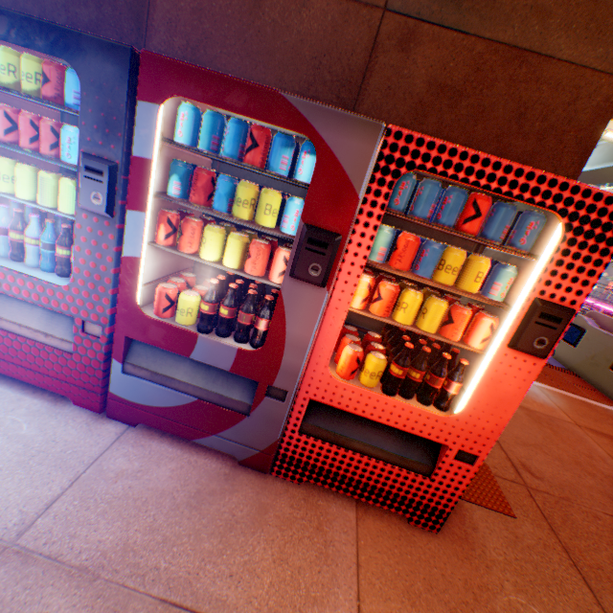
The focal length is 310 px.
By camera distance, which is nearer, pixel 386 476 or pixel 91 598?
pixel 91 598

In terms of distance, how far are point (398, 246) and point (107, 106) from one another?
5.06 feet

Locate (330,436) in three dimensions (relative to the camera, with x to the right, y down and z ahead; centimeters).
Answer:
(15, 77, 182)

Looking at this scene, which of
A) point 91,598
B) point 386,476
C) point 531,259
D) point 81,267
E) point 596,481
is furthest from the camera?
point 596,481

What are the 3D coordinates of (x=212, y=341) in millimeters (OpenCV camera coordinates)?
(-527, 195, 1711)

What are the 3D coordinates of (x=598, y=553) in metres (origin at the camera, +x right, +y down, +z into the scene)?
(2.03, 1.71, 2.13)

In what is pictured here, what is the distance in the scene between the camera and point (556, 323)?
1.41 meters

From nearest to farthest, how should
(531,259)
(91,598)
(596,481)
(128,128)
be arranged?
(91,598)
(128,128)
(531,259)
(596,481)

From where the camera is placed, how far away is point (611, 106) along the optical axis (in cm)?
184

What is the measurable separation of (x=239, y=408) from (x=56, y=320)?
1.25m

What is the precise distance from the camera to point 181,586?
131cm

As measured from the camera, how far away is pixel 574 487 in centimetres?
273

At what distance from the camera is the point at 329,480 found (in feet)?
6.24

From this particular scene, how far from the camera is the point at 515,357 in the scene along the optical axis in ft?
4.97

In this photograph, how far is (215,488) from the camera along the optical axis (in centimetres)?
176

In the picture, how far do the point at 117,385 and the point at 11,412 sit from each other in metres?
0.60

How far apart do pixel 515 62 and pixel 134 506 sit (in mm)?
3266

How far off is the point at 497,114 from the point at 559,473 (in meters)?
3.14

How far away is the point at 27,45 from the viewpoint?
1393 mm

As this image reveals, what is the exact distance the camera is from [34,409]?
1.88m

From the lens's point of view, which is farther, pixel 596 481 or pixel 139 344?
pixel 596 481

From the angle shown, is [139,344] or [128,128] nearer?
[128,128]

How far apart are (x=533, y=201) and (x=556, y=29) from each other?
4.35 ft
